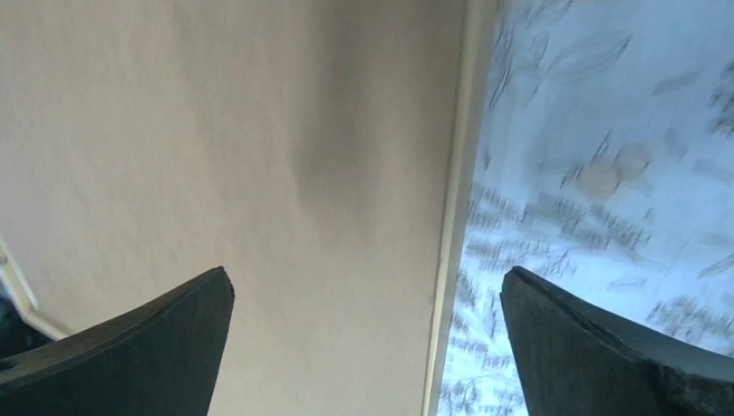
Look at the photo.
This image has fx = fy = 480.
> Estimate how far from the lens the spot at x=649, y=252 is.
14.8 cm
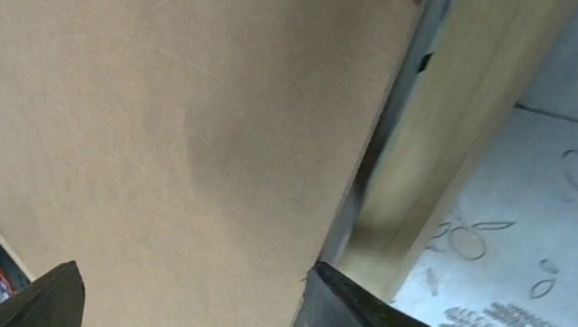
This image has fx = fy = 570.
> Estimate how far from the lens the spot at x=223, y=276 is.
19.7 cm
